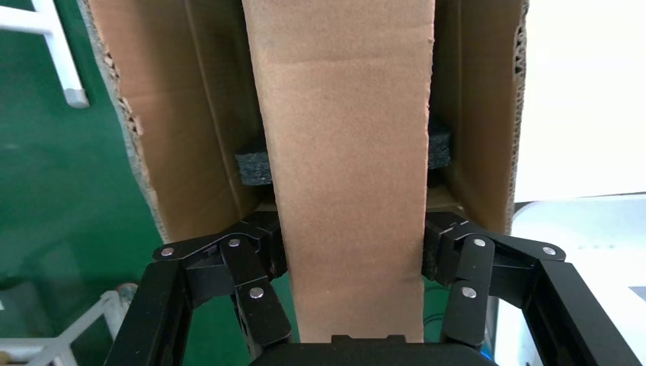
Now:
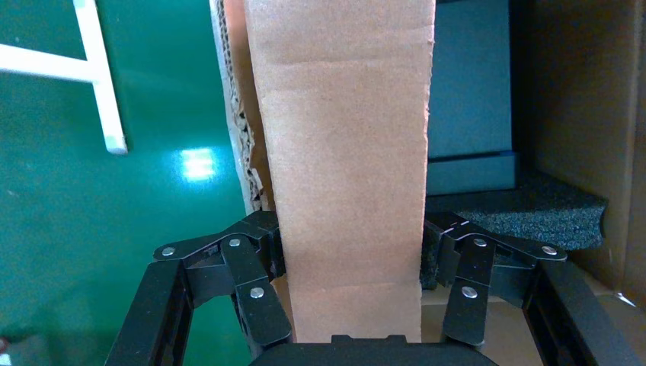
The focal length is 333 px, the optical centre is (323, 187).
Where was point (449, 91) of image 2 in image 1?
hidden
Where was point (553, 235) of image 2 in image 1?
hidden
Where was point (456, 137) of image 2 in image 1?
hidden
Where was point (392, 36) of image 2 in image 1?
moved
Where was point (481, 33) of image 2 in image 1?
out of view
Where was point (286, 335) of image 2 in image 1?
on the gripper
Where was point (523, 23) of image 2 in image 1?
out of view
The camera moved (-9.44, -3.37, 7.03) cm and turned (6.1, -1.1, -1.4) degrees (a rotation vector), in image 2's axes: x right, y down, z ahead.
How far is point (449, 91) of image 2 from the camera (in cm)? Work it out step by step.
In image 1: hidden, so can't triangulate
Estimated depth ≈ 39.1 cm
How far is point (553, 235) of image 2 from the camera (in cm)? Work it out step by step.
In image 1: hidden, so can't triangulate
Estimated depth ≈ 31.2 cm
